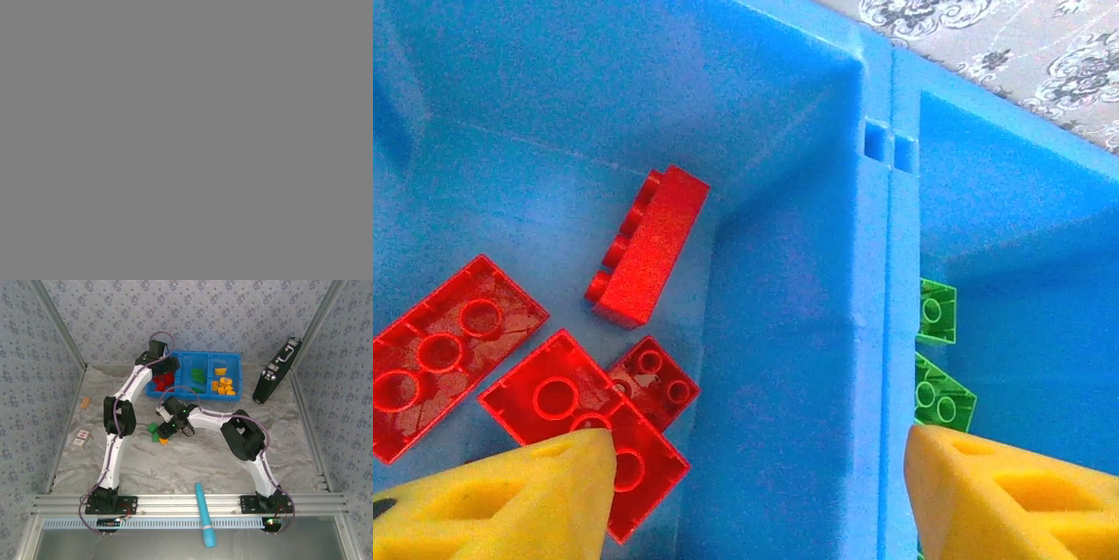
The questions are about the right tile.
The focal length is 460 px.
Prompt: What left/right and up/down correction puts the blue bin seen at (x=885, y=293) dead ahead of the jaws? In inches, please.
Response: right: 1.3 and up: 0.6

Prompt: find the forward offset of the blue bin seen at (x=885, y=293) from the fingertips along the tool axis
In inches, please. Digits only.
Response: 1.6

